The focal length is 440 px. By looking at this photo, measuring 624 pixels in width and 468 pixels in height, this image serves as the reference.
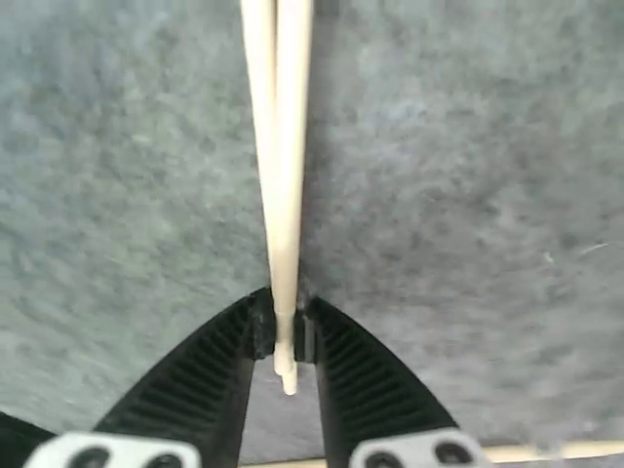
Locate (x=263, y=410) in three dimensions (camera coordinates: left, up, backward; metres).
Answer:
(0.020, -0.062, -0.156)

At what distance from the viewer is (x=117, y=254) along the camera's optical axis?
0.380ft

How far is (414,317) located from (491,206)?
4.0cm

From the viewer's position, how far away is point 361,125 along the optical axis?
9.4cm

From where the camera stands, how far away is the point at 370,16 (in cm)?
8.2

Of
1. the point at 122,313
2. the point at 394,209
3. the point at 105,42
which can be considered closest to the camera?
the point at 105,42

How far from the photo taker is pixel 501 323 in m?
0.128

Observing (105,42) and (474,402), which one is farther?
(474,402)

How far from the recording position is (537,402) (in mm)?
150

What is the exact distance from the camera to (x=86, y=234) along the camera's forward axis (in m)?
0.112

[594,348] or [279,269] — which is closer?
[279,269]

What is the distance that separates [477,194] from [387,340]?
0.177ft

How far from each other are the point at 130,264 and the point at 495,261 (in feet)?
0.318

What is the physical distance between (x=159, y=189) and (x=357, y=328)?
0.191ft

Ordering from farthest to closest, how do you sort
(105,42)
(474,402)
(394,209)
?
(474,402)
(394,209)
(105,42)

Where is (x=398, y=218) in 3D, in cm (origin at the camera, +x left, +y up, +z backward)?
(-1.9, 0.4, -10.8)

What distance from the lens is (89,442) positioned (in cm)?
7.3

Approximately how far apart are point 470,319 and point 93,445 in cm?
9.8

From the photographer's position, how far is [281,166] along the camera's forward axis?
90 millimetres

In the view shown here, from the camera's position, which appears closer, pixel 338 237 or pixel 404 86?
pixel 404 86

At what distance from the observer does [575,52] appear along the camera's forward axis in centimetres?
8.5

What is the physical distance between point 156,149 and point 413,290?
0.075 metres

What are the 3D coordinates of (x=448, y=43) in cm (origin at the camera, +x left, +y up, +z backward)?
(-2.4, 3.7, -8.4)
